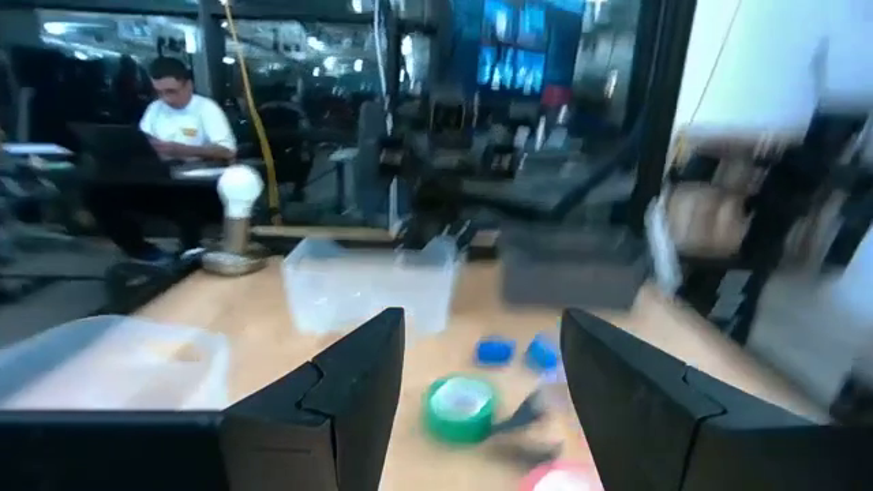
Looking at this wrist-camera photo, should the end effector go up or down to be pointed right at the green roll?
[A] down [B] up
A

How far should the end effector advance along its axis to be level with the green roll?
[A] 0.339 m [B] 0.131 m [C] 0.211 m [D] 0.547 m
C

